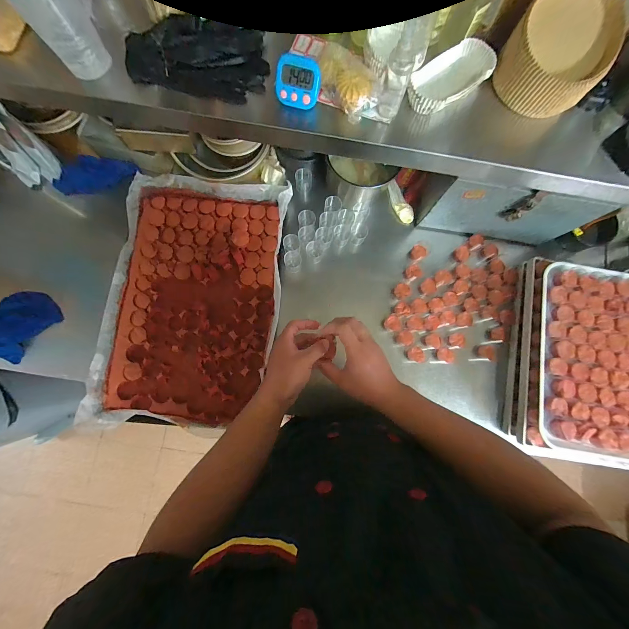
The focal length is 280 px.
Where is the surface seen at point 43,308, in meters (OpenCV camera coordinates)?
(-0.690, -0.015, 0.709)

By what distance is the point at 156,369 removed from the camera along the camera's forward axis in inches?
26.44

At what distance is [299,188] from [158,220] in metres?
0.384

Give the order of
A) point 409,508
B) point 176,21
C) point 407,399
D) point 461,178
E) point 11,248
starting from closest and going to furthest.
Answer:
point 409,508 < point 407,399 < point 176,21 < point 461,178 < point 11,248

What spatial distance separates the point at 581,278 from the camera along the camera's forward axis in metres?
0.637

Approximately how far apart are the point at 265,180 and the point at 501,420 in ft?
2.825

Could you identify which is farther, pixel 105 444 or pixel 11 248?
pixel 105 444

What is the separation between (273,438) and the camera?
40.7 cm

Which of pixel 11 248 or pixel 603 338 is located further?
pixel 11 248

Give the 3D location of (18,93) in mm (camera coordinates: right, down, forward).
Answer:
(-669, -500, 630)

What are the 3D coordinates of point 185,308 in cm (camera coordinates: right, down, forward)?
(-32.5, -1.4, 70.1)

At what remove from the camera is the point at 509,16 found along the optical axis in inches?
17.42

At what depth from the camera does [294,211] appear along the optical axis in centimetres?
81.8

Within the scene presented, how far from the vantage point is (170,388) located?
665 mm

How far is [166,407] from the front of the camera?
2.127 ft

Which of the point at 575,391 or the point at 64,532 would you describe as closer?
the point at 575,391

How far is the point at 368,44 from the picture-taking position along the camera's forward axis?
44.4cm

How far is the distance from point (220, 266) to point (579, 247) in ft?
3.188

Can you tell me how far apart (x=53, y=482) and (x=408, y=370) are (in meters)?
1.866

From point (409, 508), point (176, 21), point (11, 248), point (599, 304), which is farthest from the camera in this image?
point (11, 248)

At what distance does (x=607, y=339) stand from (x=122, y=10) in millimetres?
1148

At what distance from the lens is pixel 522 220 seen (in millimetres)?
699

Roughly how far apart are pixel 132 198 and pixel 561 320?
1076mm
